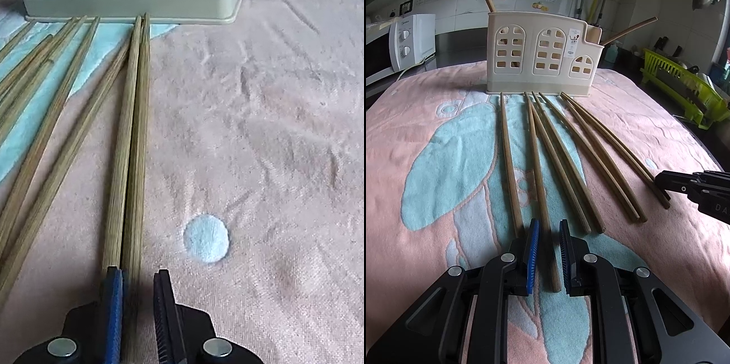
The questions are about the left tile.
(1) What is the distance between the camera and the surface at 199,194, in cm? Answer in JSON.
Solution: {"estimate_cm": 15.7}
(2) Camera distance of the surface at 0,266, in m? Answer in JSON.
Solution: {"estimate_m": 0.139}
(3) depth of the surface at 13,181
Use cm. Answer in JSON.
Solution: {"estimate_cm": 16.9}
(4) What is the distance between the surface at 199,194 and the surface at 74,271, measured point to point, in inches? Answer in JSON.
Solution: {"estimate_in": 2.5}
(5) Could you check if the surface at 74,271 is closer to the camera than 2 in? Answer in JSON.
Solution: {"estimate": false}
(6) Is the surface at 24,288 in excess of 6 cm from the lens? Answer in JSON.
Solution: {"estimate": true}
